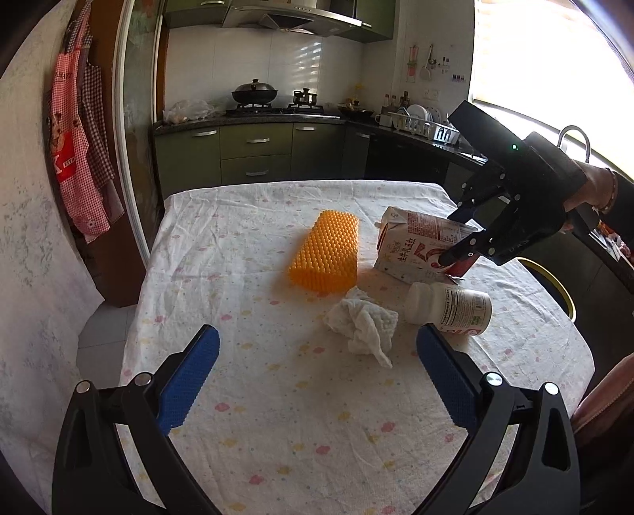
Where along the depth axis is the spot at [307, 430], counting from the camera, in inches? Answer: Roughly 5.4 in.
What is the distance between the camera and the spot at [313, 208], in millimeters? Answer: It's about 407 mm away.
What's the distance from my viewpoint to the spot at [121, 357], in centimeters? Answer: Looks like 77.0 cm.
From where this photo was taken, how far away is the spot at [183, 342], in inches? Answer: The camera is 7.1 in from the spot at [183, 342].
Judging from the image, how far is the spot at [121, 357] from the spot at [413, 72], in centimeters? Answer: Roughly 258.5 cm in a straight line.
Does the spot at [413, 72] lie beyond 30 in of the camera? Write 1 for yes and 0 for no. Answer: 1
